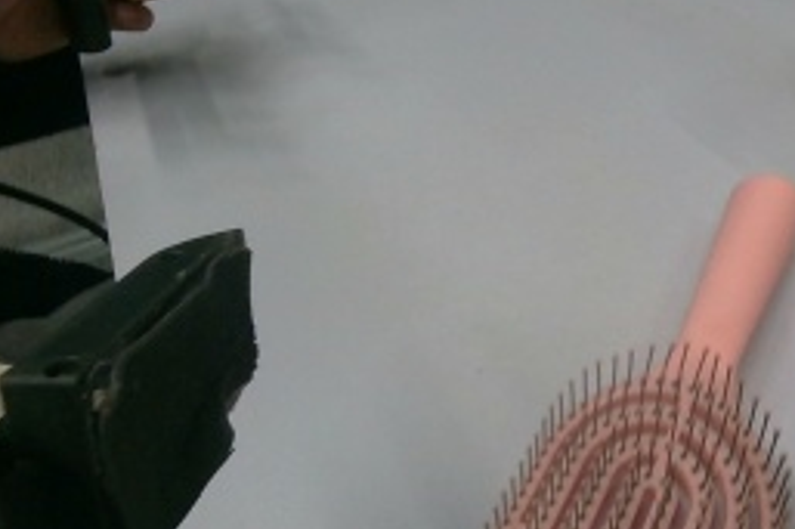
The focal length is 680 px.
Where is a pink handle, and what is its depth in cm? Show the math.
Position in the image: (762, 221)
Edge pixels: (707, 263), (770, 288)
Apparent size = sqrt((770 - 707)**2 + (288 - 263)**2) = 68 px
Actual size ~ 2.3 cm
Depth = focal length * actual size / apparent size = 680 * 2.3 / 68 = 23.0 cm
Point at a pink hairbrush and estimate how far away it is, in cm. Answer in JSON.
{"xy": [641, 515], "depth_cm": 18.9}
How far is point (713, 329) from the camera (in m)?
0.22
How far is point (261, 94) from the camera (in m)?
0.41
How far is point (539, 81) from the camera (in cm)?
39.2
